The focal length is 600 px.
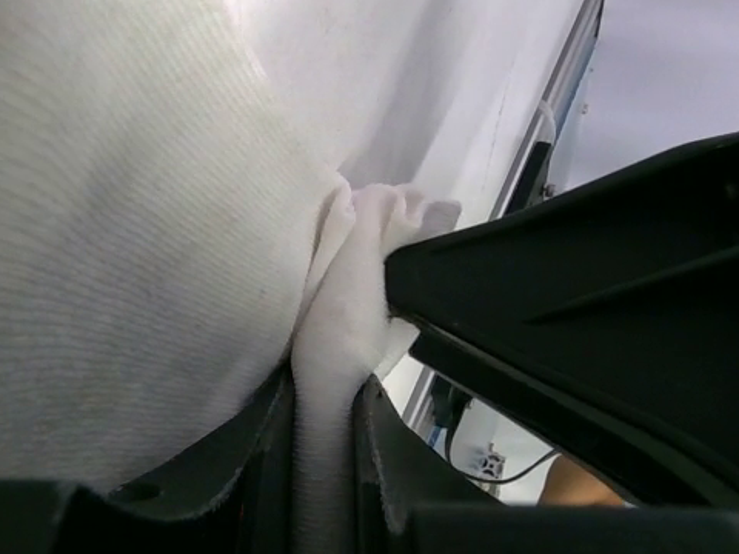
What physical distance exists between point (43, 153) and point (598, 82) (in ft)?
1.978

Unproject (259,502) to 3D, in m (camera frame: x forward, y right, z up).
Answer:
(0.079, -0.015, -0.031)

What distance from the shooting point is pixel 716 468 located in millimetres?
99

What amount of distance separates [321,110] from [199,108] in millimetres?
42

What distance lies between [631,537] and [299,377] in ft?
0.344

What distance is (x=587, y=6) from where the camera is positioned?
46.1 cm

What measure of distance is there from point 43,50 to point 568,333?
0.329ft

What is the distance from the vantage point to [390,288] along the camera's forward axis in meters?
0.137

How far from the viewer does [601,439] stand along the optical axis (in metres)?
0.149

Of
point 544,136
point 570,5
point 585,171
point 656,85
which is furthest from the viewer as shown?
point 585,171

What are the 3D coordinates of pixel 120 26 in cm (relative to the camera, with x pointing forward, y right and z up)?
(7.4, -3.1, 3.1)

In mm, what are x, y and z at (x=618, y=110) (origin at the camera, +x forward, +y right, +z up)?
(603, 243, 162)

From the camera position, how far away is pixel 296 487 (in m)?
0.118

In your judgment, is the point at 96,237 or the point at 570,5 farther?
the point at 570,5

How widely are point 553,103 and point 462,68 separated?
0.786 ft

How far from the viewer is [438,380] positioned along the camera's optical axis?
0.323m

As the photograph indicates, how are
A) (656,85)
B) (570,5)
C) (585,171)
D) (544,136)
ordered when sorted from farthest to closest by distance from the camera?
(585,171) > (656,85) > (544,136) > (570,5)

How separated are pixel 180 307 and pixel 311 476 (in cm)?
4.5

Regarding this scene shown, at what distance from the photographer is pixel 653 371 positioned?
11.4 cm

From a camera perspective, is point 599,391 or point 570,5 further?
point 570,5

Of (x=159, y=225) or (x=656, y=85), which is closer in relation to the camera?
(x=159, y=225)

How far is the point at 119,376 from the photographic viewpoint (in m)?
0.090

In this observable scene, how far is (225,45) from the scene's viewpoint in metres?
0.093
